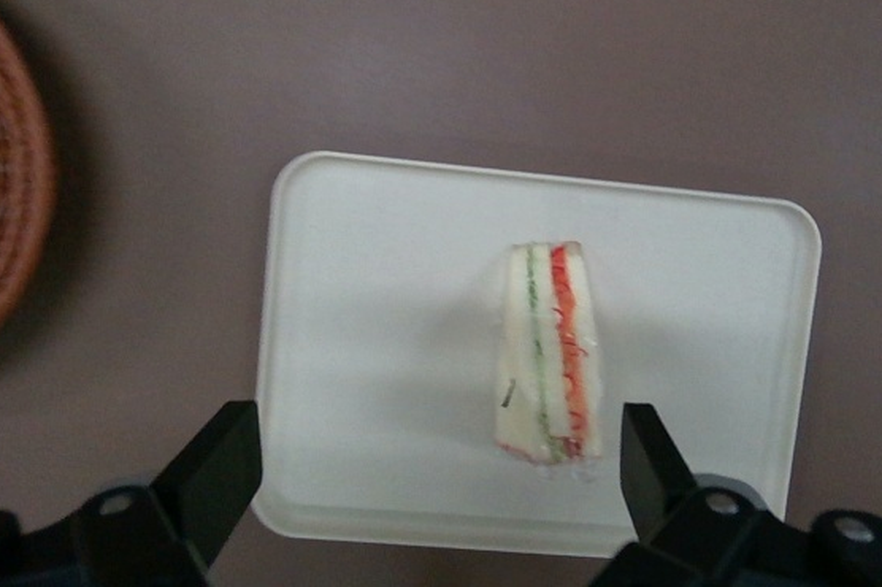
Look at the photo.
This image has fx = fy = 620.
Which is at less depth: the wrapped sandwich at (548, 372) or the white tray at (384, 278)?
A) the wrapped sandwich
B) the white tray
A)

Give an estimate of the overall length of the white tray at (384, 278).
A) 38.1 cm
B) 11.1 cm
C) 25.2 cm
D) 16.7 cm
A)

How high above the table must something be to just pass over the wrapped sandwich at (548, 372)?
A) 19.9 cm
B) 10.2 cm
B)

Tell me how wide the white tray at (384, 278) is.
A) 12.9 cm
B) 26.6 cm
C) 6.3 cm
B)

